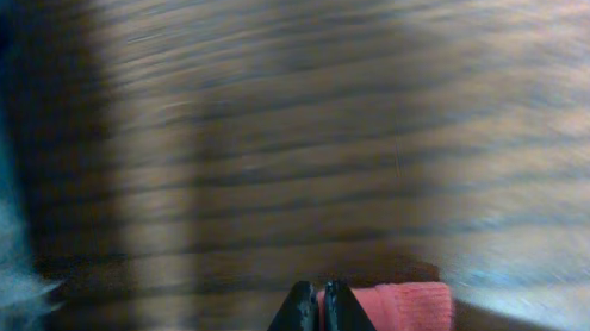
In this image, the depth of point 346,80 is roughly 11.4 cm.
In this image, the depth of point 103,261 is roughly 12.8 cm.
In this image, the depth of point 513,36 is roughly 10.5 cm.
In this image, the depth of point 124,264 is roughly 12.6 cm.
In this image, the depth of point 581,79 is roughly 10.1 cm.
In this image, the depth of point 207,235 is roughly 12.1 cm.
